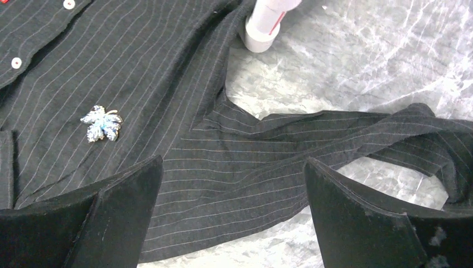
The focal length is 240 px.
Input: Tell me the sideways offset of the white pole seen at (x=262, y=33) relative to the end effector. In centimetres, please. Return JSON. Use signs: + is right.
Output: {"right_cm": 2.5}
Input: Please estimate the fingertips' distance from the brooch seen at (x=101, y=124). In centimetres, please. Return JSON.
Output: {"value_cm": 18.5}
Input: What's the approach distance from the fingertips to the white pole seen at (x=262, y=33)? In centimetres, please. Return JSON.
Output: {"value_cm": 13.3}
